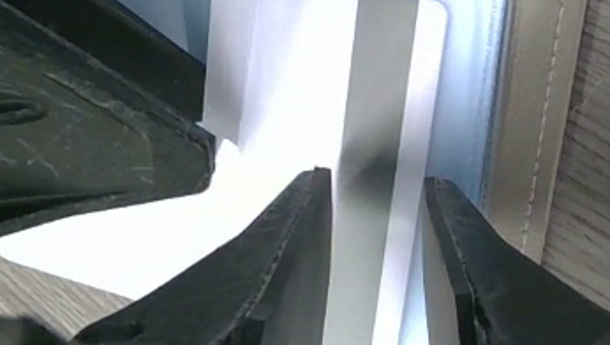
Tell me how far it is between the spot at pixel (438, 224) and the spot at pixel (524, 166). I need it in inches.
1.5

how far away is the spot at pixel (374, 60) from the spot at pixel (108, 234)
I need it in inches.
3.6

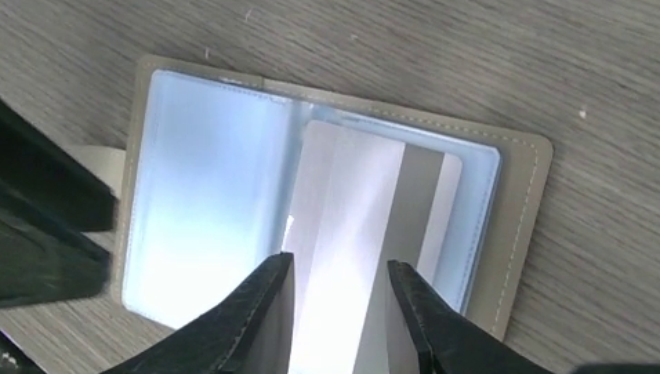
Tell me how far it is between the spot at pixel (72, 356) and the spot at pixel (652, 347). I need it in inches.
9.5

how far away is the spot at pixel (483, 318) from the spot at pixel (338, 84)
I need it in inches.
3.6

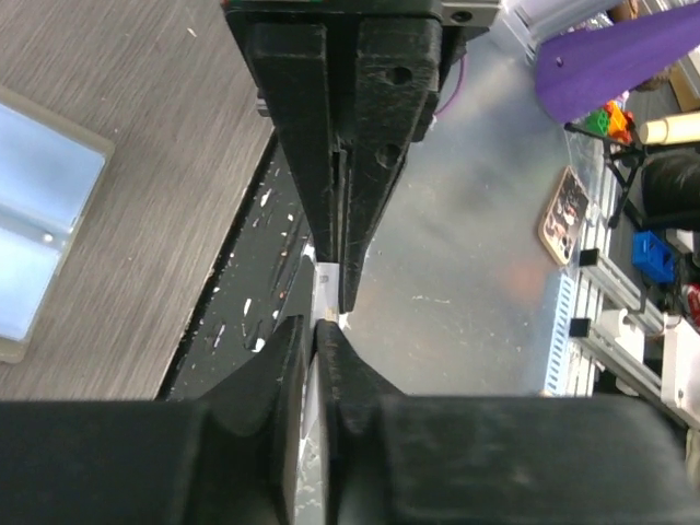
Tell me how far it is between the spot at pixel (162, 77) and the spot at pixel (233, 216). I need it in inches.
4.7

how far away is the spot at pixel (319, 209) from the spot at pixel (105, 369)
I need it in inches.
8.7

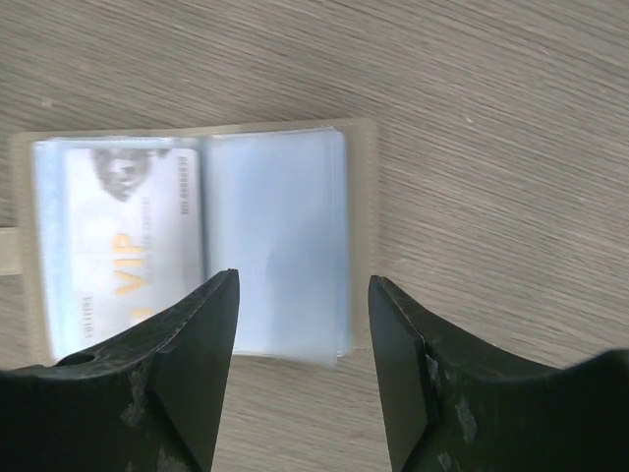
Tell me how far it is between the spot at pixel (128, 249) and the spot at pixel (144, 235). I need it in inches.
0.4

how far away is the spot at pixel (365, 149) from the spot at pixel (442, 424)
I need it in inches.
5.8

